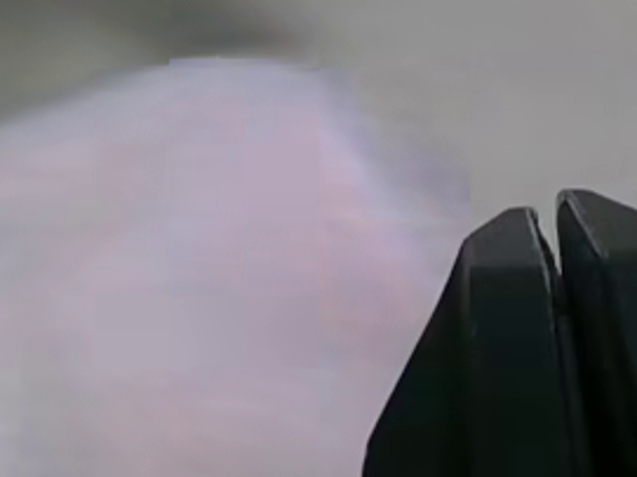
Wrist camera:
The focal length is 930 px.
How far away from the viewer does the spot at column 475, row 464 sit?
6.1 centimetres.
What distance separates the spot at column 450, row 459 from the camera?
6.5 centimetres.
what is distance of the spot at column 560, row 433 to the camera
6.2 centimetres.
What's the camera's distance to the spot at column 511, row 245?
8.1 centimetres.
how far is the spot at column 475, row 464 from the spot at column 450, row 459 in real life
0.4 centimetres.
